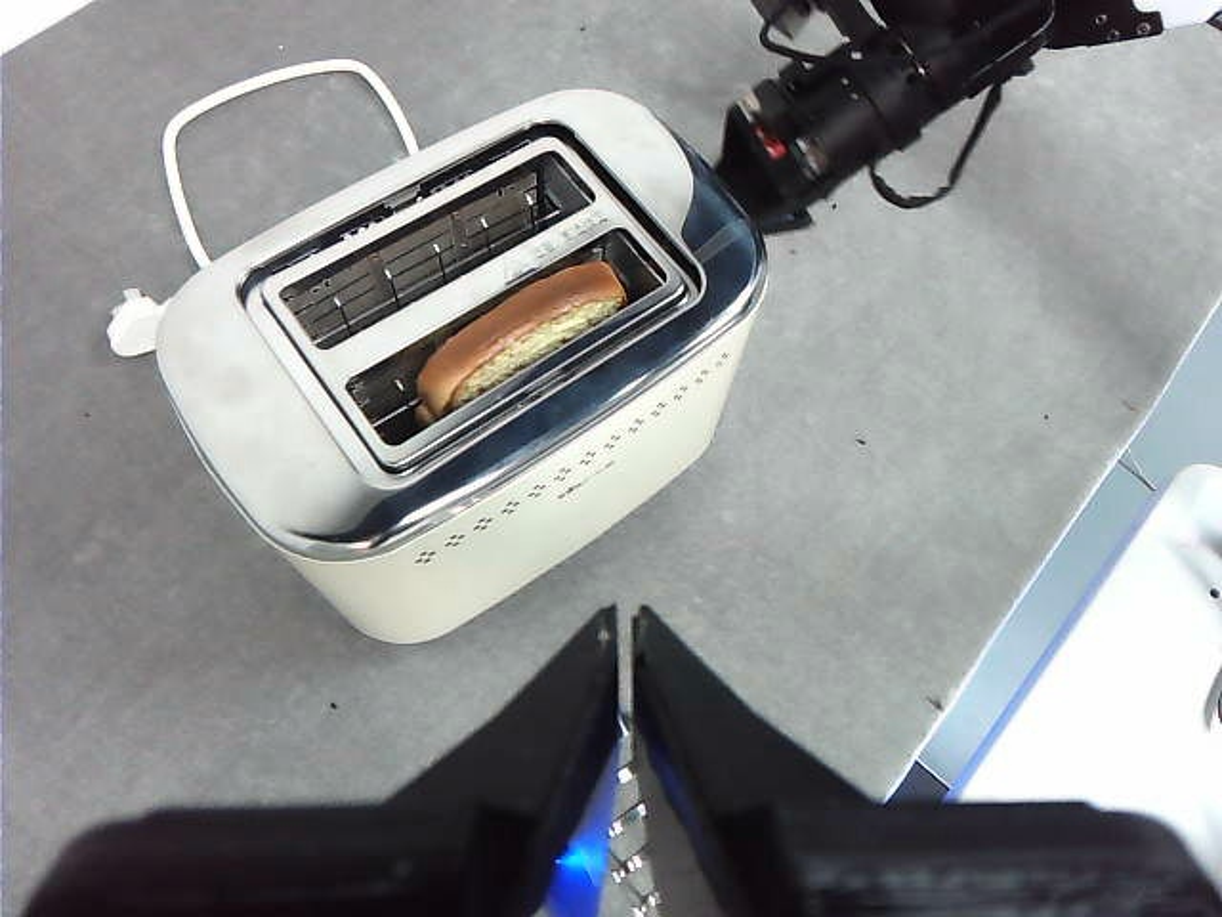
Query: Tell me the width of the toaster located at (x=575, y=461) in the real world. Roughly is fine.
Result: 10 in
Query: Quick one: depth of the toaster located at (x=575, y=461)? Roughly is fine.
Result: 14 in
